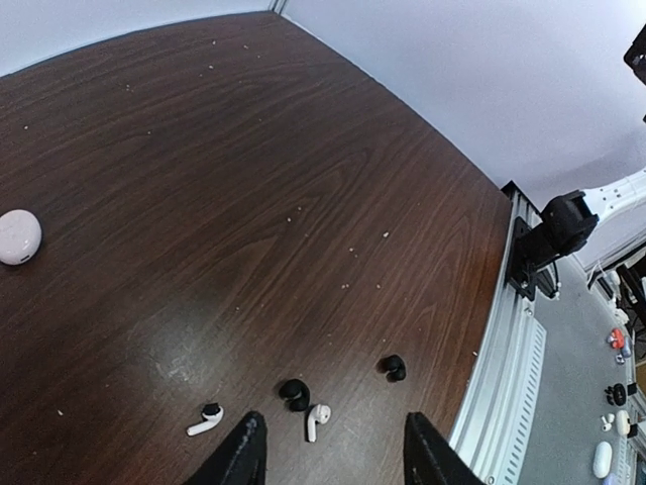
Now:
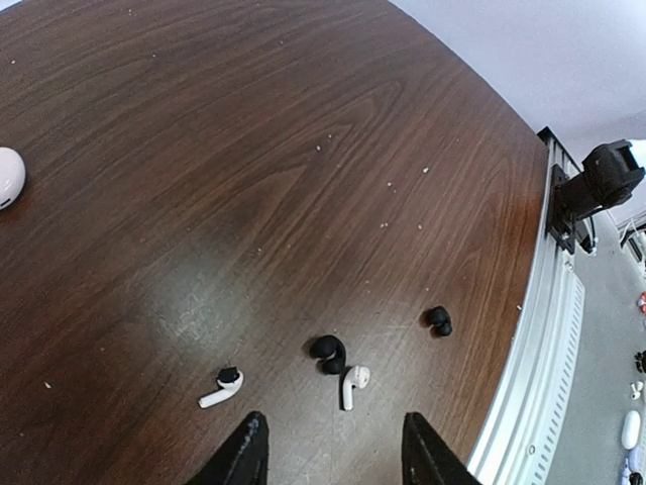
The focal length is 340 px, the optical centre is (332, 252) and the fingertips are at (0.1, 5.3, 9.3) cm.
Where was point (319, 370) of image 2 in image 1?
[286, 408]
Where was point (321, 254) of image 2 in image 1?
[290, 311]
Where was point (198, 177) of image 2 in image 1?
[187, 246]
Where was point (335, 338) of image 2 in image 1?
[301, 382]
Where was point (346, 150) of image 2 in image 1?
[314, 220]
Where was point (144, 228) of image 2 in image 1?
[143, 288]
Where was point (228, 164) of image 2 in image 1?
[212, 235]
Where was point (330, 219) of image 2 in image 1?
[298, 282]
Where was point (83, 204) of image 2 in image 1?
[91, 264]
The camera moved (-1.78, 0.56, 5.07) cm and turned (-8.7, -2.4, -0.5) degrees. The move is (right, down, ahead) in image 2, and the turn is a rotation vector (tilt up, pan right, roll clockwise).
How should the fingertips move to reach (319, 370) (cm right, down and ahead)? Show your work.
In image 1: (286, 408)
Lens distortion: too large to triangulate
Depth ≈ 22.2 cm
Right of the camera ≈ -0.9 cm
Down from the camera ≈ 8.0 cm
Offset = (right, down, depth) − fingertips = (-0.9, 8.0, 22.2) − (0.1, 5.3, 9.3) = (-1.0, 2.7, 12.9) cm
Would the fingertips close on that exact spot? no
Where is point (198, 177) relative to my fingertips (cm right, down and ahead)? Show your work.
In image 1: (187, 246)
Lens distortion: too large to triangulate
Depth ≈ 23.8 cm
Right of the camera ≈ -10.0 cm
Down from the camera ≈ -5.7 cm
Offset = (right, down, depth) − fingertips = (-10.0, -5.7, 23.8) − (0.1, 5.3, 9.3) = (-10.1, -11.0, 14.5) cm
Would the fingertips close on that exact spot? no
